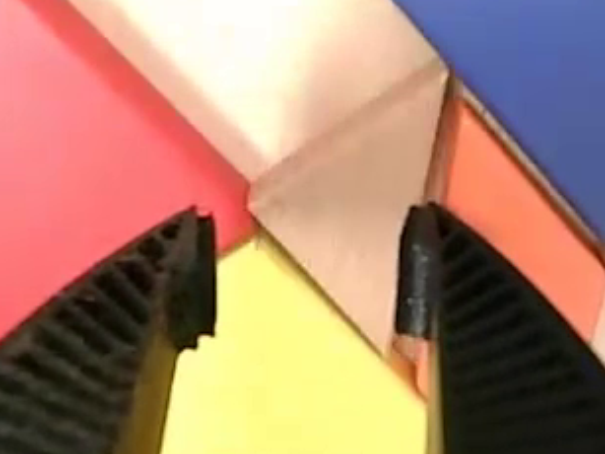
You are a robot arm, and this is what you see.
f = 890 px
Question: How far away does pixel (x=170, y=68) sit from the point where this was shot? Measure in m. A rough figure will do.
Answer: About 0.13 metres.

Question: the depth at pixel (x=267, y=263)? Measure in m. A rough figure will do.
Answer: About 0.14 metres.

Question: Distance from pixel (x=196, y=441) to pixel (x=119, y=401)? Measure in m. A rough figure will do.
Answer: About 0.07 metres.

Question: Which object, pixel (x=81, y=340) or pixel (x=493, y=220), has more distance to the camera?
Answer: Pixel (x=493, y=220).

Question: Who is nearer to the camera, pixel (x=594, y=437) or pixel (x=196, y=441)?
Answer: Pixel (x=594, y=437).

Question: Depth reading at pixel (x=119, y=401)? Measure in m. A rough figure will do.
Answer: About 0.10 metres.

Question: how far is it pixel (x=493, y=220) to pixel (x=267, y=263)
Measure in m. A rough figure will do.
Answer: About 0.04 metres.

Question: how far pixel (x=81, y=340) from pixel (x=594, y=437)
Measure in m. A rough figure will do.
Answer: About 0.06 metres.

